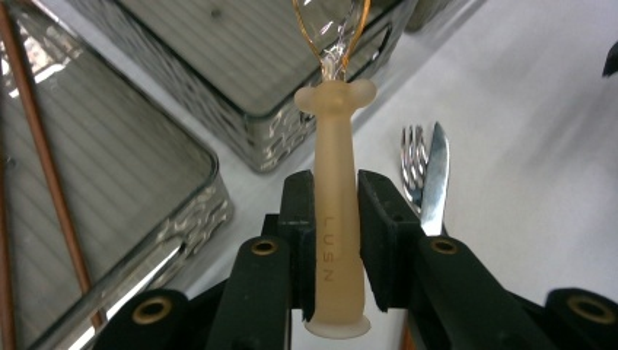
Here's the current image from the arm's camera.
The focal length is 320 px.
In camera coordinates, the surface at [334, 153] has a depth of 8.4 centimeters.
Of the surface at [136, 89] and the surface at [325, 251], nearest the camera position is the surface at [325, 251].
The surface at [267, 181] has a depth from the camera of 21.5 centimeters.
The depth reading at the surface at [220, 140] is 22.1 centimeters.
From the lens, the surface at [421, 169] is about 22.5 centimeters away.
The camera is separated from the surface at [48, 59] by 23.0 centimeters.
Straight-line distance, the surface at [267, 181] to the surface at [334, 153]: 13.6 centimeters.
